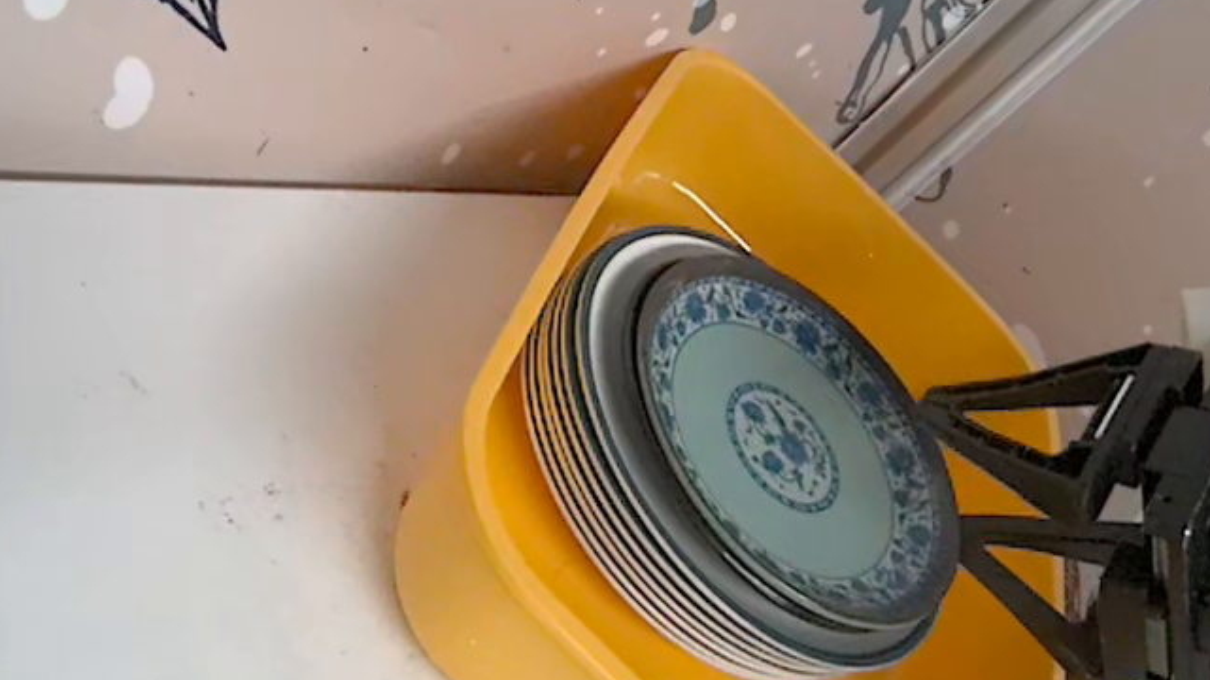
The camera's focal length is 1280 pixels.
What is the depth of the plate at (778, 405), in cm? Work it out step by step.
True size ≈ 15.3 cm
Edges: (685, 264), (910, 626)
Size in the image = √((910 - 685)² + (626 - 264)²) = 426 px
Distance from the camera = focal length · true size / size in the image = 1280 · 15.3 / 426 = 46.0 cm
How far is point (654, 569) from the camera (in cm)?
42.8
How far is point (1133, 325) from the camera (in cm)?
64.8
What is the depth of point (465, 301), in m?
0.52
